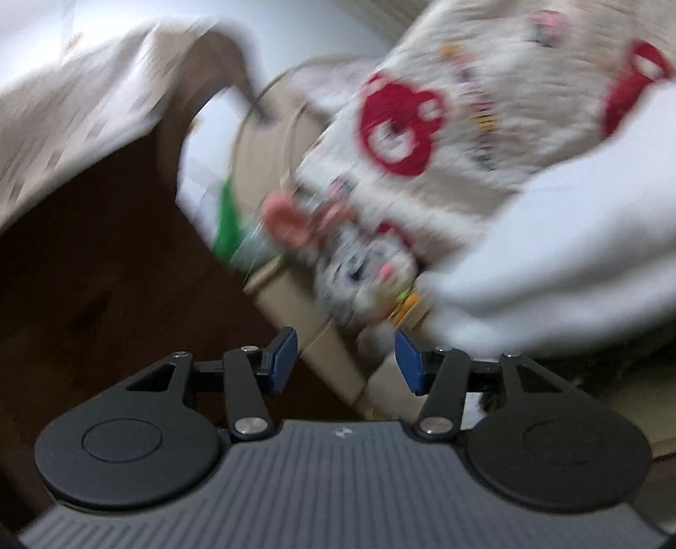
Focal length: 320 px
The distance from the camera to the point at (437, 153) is 0.550 meters.
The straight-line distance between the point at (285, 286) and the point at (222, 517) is 0.575 meters.
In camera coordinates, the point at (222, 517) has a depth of 0.036 meters.
